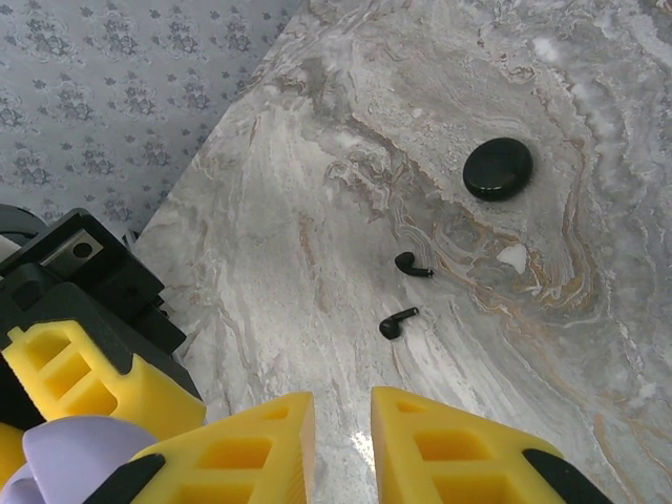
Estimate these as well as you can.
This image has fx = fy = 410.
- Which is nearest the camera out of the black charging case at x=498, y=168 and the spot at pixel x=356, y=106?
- the black charging case at x=498, y=168
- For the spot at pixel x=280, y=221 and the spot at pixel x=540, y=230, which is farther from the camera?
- the spot at pixel x=280, y=221
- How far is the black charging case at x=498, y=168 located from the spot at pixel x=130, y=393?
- approx. 27.0 centimetres
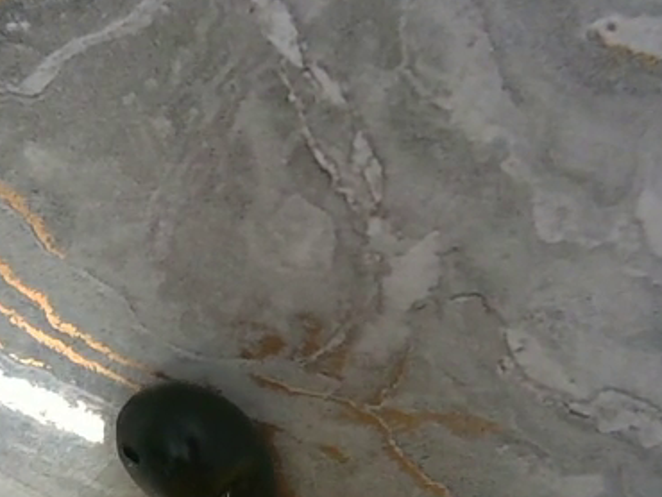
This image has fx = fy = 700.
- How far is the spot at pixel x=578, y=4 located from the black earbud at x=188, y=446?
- approx. 6.5 centimetres
